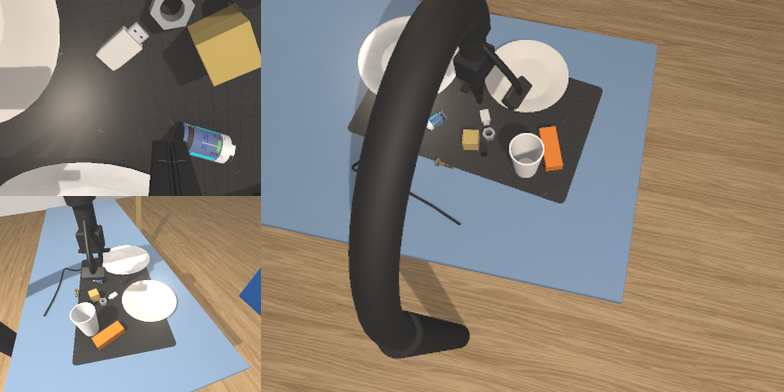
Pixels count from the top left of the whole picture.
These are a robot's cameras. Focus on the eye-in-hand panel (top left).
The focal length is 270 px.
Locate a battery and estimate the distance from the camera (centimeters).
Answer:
(205, 142), 22.8 centimeters

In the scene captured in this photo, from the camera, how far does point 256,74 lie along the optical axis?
0.212 metres

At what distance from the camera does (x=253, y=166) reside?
27.7 cm

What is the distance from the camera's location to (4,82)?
0.210 m

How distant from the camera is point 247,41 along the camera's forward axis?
0.523 ft

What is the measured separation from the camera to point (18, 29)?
187mm

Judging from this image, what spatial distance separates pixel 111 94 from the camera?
0.228m

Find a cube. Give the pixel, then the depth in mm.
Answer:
(226, 45), 162 mm

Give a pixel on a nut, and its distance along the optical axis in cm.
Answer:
(176,17), 17.9 cm

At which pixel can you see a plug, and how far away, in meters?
(122, 46), 0.192 meters
